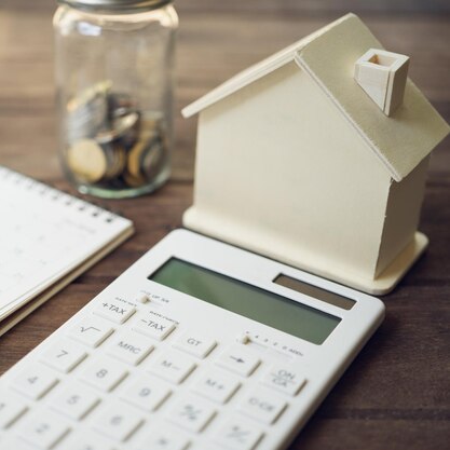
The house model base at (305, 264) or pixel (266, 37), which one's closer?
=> Pretty sure it's the house model base at (305, 264).
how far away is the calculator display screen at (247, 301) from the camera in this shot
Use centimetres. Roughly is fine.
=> I'd estimate 54 cm.
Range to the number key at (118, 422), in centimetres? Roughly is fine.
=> Depth: 48 cm.
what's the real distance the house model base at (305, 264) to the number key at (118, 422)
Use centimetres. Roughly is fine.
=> Just about 14 cm.
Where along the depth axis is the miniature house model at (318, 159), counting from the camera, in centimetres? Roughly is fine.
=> Estimated at 55 cm.
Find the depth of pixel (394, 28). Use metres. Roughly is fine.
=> Its depth is about 0.84 m.
